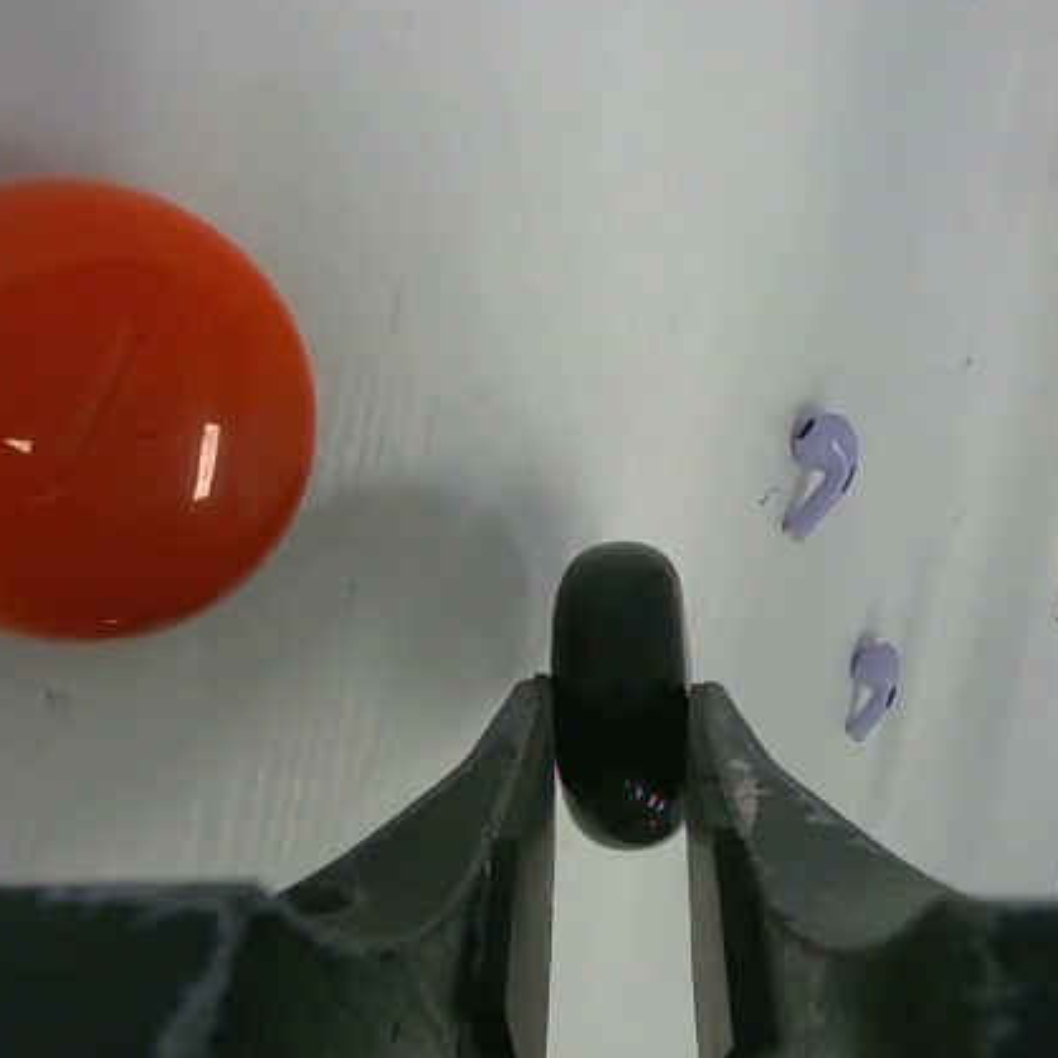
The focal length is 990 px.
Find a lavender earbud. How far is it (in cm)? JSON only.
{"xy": [821, 439], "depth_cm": 24.4}
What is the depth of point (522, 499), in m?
0.176
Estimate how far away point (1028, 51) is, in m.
0.311
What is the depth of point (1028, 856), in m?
0.574
